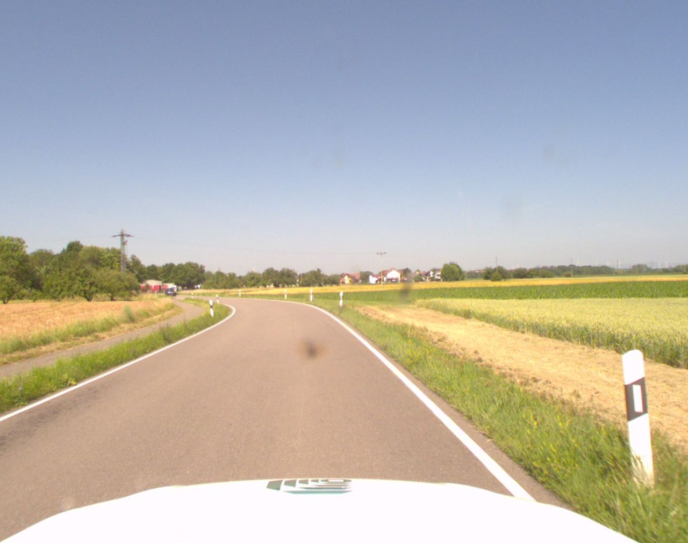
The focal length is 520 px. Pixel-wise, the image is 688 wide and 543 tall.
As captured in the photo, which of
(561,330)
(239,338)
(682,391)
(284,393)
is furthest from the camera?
(561,330)

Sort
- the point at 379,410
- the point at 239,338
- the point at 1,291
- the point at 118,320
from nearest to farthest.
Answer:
the point at 379,410 < the point at 239,338 < the point at 118,320 < the point at 1,291

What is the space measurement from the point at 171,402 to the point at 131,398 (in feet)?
2.69

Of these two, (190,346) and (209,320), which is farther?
(209,320)

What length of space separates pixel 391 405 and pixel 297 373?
2912mm

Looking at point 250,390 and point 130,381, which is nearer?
point 250,390

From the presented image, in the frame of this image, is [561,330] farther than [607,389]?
Yes

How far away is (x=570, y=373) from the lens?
11.3m

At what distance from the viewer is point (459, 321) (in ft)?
90.3

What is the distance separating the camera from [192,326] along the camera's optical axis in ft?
64.5

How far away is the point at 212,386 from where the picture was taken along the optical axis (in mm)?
7910

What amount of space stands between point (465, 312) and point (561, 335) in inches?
435

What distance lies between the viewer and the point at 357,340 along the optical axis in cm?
1350

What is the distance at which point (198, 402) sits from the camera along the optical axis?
673 centimetres

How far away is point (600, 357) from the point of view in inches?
542

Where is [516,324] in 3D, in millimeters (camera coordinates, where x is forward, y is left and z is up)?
(22913, -7249, -2266)

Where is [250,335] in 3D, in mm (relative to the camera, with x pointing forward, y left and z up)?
(16327, 3015, -2037)

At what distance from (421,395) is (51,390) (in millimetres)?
6042

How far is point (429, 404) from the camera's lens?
253 inches

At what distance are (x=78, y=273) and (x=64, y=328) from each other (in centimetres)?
5938

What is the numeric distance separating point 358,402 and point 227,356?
5566mm

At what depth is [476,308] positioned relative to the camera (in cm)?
2945

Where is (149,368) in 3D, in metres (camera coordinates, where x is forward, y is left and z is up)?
(10.30, 4.00, -1.96)
